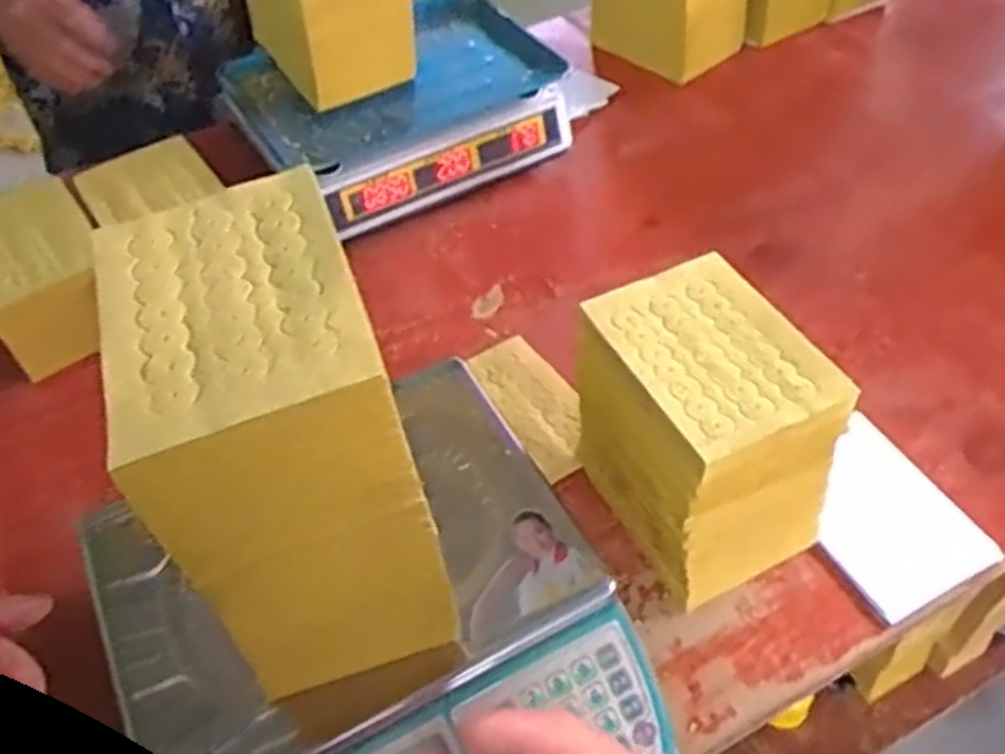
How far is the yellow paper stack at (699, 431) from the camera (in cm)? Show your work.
Edges: (617, 288), (803, 551)
True size ~ 23.6 cm
Size in the image = sqrt((803 - 617)**2 + (551 - 288)**2) = 322 px
Focal length ~ 870 px
Depth = focal length * true size / size in the image = 870 * 23.6 / 322 = 63.8 cm
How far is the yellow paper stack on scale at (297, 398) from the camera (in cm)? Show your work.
Edges: (176, 205), (331, 680)
True size ~ 27.2 cm
Size in the image = sqrt((331 - 176)**2 + (680 - 205)**2) = 500 px
Depth = focal length * true size / size in the image = 870 * 27.2 / 500 = 47.3 cm
